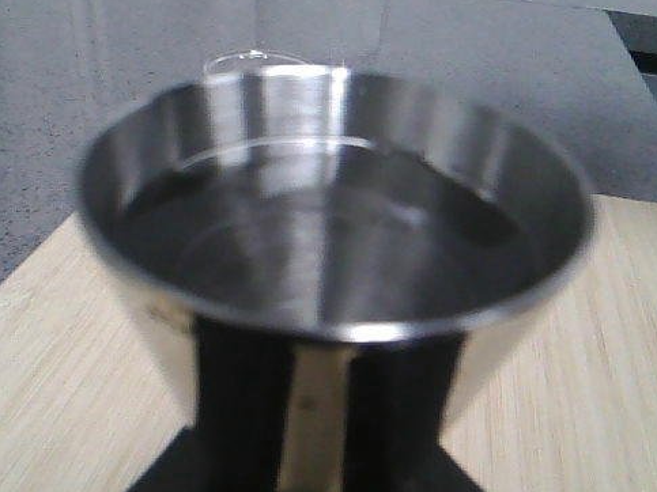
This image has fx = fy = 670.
Estimate the camera's range to the spot at pixel column 503, row 442. Report lengths in cm.

21.0

How far back from the lens is the spot at pixel column 440, row 230 (cm)?

8.8

What's the z-distance of the spot at pixel column 429, row 277 from the camera (cm)?

9.0

I'm checking: the spot at pixel column 142, row 196 further than 4 cm from the camera? (Y/N)

Y

Estimate the distance from the camera to the spot at pixel column 135, row 190. Report lengths in cm.

7.5

I'd like the distance from the camera to the spot at pixel column 214, row 40. Report lengths in cm.

55.2

Give me the depth of the spot at pixel column 196, row 196. Report lengths in cm.

8.3

